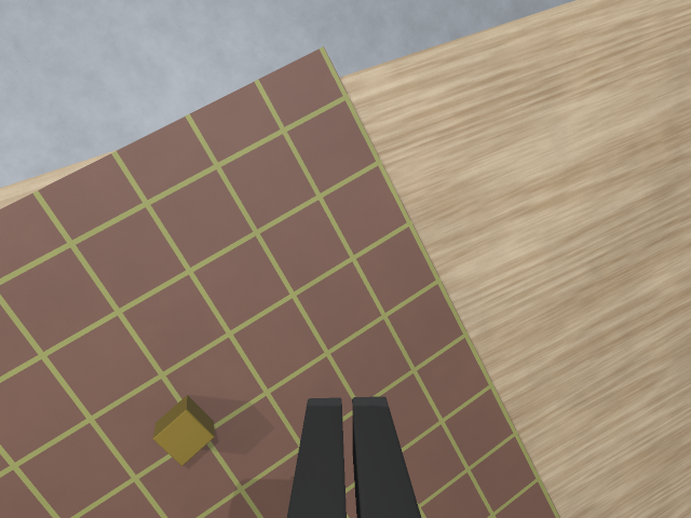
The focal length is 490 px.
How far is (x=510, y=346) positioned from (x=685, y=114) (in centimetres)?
23.3

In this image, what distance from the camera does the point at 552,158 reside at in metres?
0.359

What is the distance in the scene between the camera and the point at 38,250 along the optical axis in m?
0.269

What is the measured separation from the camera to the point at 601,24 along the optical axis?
36.0 centimetres

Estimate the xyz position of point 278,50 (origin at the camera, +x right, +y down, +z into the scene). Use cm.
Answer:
(-16.1, -49.7, 117.3)

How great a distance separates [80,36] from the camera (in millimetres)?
1053

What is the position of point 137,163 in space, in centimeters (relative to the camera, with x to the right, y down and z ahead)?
(-11.8, -5.4, 27.9)

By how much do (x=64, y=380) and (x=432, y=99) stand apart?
0.283 meters

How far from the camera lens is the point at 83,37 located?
105.5cm

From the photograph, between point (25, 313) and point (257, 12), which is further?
point (257, 12)

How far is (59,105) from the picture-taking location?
1.055 m

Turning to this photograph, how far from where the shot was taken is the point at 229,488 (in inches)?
12.32

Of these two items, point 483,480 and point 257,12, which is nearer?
point 483,480

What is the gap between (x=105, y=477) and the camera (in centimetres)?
29.1

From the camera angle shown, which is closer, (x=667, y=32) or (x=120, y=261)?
(x=120, y=261)

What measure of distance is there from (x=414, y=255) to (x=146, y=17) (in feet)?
3.410

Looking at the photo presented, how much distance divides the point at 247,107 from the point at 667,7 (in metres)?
0.330
